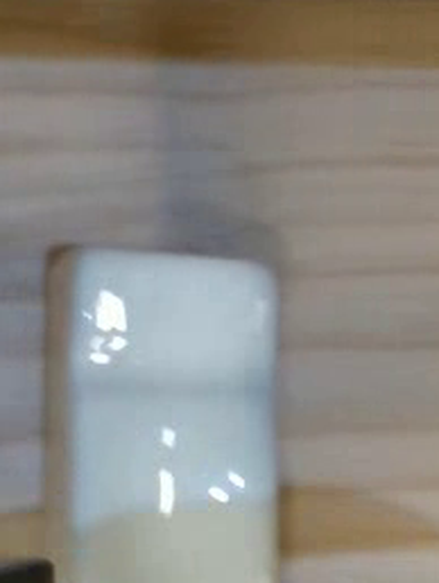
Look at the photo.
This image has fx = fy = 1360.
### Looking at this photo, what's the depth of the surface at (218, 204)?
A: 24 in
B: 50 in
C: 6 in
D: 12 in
D

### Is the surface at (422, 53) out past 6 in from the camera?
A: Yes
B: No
A

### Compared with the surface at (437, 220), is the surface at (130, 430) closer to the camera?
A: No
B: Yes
B

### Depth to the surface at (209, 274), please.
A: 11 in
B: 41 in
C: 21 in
A

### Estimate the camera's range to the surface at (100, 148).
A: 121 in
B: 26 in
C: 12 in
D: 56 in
C

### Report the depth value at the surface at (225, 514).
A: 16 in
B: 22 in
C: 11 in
C

